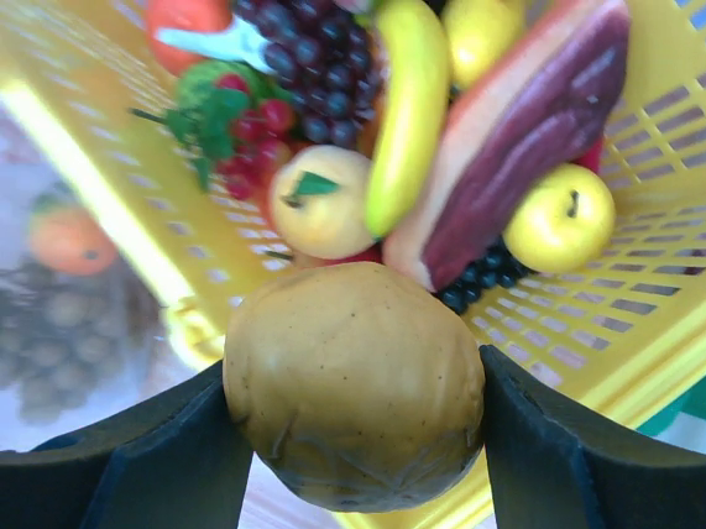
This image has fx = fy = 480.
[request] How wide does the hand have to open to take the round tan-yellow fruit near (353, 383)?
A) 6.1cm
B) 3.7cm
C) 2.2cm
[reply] A
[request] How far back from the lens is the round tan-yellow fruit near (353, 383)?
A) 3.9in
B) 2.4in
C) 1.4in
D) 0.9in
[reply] A
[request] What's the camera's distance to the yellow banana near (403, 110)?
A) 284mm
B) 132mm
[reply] A
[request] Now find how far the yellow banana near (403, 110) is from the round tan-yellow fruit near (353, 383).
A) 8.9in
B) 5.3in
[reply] A
